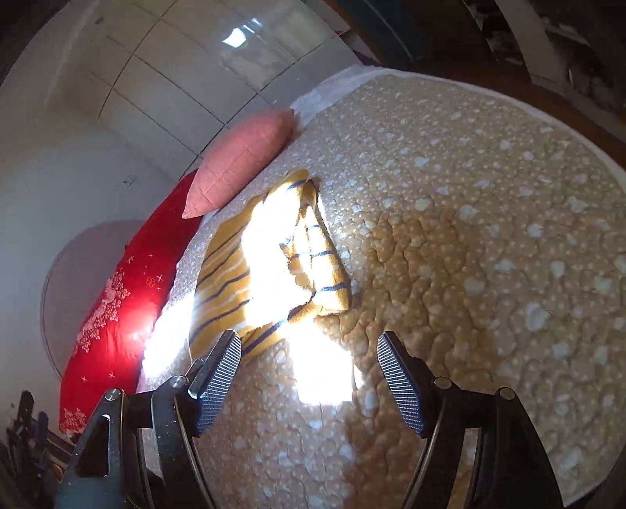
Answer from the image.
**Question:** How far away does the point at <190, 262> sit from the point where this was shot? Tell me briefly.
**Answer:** Along the camera's viewing axis, the point at <190, 262> is 62.8 centimetres out.

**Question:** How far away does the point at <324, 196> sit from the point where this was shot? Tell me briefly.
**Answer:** Along the camera's viewing axis, the point at <324, 196> is 31.8 centimetres out.

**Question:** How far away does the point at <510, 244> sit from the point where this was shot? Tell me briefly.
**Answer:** Along the camera's viewing axis, the point at <510, 244> is 12.4 centimetres out.

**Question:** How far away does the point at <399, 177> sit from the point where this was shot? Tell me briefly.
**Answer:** Along the camera's viewing axis, the point at <399, 177> is 23.9 centimetres out.

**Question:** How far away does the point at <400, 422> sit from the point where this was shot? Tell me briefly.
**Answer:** Along the camera's viewing axis, the point at <400, 422> is 11.7 centimetres out.

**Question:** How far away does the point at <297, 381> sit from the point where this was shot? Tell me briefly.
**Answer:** Along the camera's viewing axis, the point at <297, 381> is 18.7 centimetres out.

